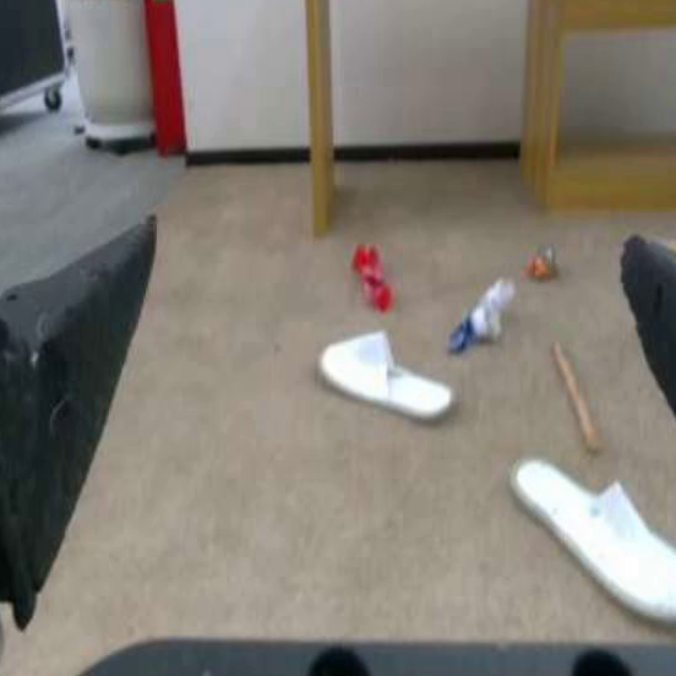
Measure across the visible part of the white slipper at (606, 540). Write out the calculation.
True size ~ 9.3 cm
Opposite edges: (582, 564), (636, 512)
Apparent size = sqrt((636 - 582)**2 + (564 - 512)**2) = 75 px
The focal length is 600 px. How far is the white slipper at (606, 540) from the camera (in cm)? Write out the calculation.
Distance from the camera = focal length * true size / apparent size = 600 * 9.3 / 75 = 74.4 cm
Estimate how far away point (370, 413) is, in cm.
105.8
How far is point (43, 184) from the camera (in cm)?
225.1
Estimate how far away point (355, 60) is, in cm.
219.1
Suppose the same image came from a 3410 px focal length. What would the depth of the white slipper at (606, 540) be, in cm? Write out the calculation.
Distance from the camera = focal length * true size / apparent size = 3410 * 9.3 / 75 = 422.8 cm
